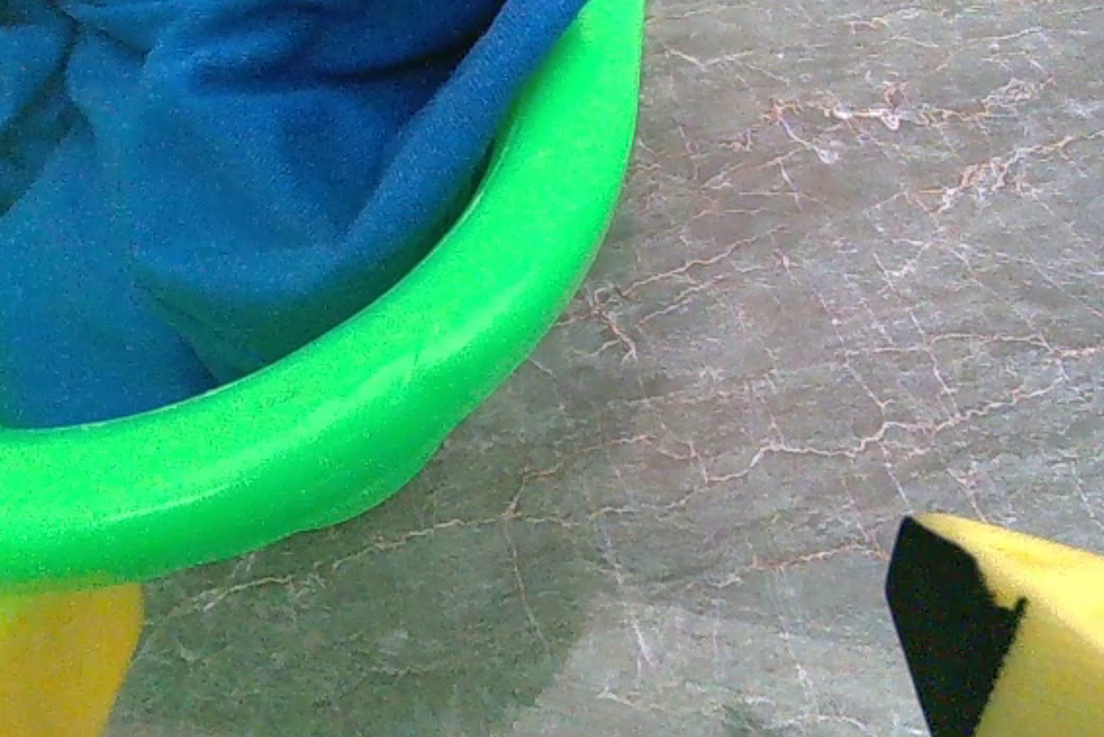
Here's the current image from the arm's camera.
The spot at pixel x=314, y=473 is 9 cm above the table.
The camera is 16 cm above the table.
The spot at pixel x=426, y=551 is 0 cm above the table.
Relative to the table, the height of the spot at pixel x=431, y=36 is 9 cm.
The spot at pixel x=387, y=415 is 9 cm above the table.
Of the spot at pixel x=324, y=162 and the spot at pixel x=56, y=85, the spot at pixel x=324, y=162 is higher.
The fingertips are 6 cm off the table.
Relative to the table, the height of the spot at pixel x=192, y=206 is 8 cm.
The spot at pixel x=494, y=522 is 0 cm above the table.
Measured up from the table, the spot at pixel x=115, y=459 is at 9 cm.
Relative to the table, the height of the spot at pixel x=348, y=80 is 8 cm.
